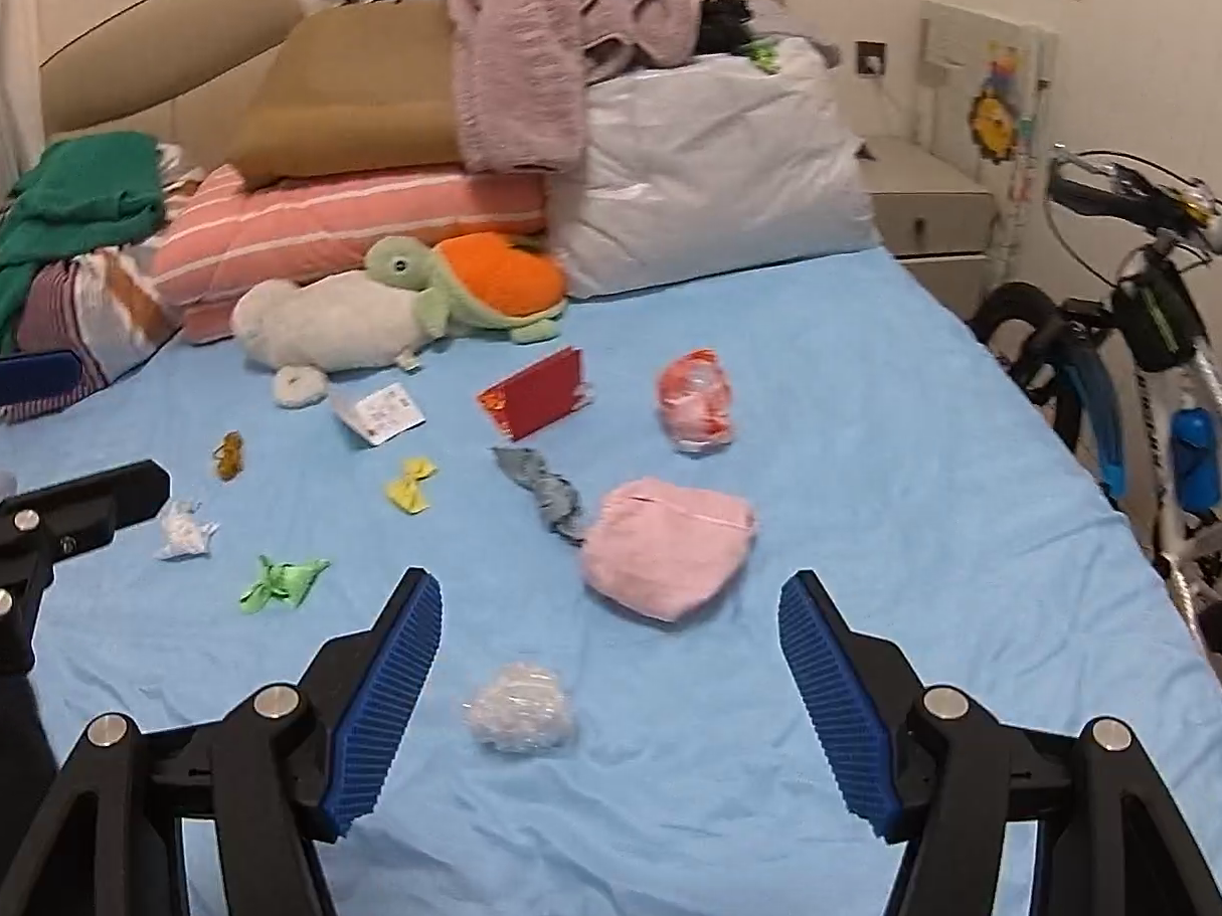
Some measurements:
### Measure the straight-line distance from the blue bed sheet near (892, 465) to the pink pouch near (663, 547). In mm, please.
about 268 mm

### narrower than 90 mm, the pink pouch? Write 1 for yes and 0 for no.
0

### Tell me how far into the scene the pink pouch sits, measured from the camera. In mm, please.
about 451 mm

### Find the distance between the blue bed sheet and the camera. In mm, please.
about 564 mm

